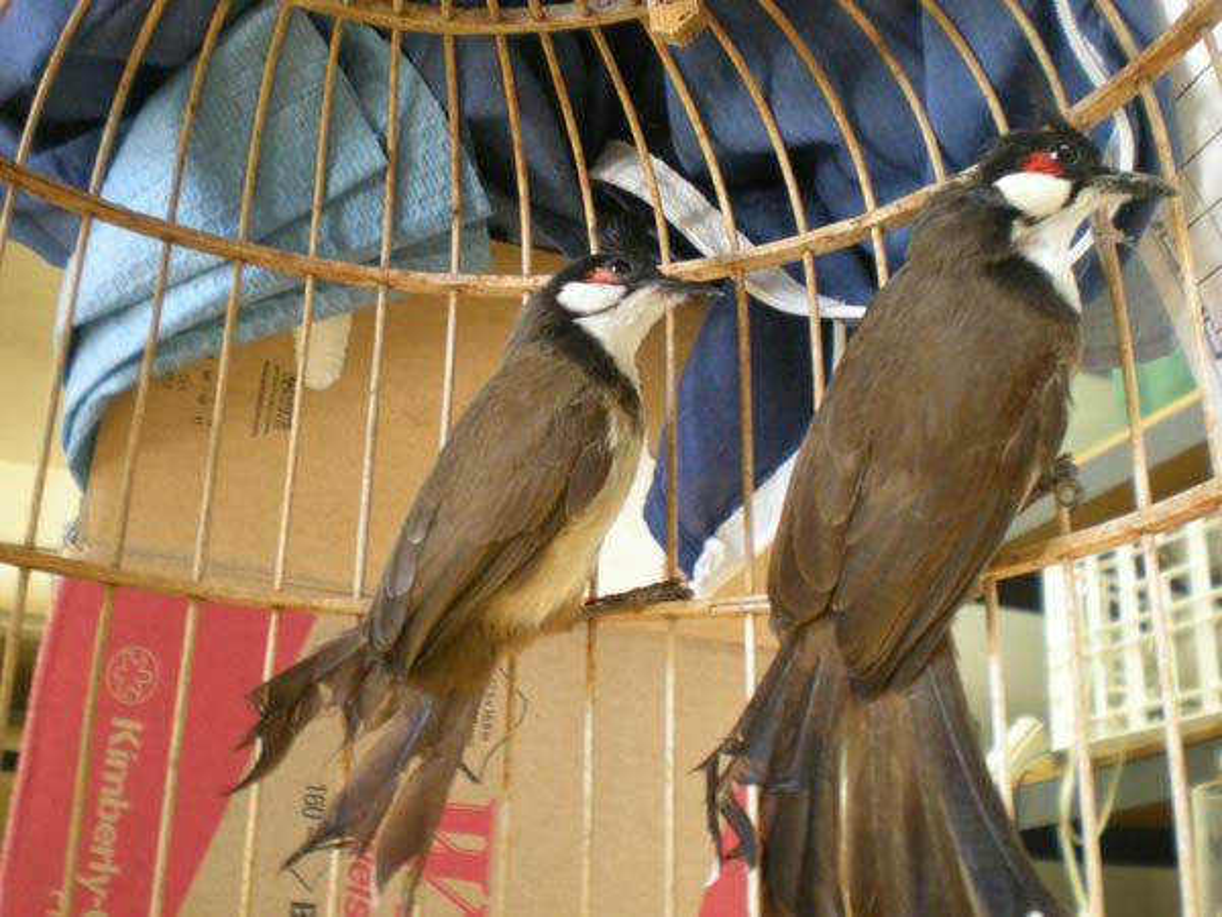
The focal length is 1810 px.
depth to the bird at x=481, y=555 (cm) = 40.9
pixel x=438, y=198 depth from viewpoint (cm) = 51.0
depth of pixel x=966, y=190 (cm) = 39.6
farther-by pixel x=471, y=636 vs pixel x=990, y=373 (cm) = 5.7
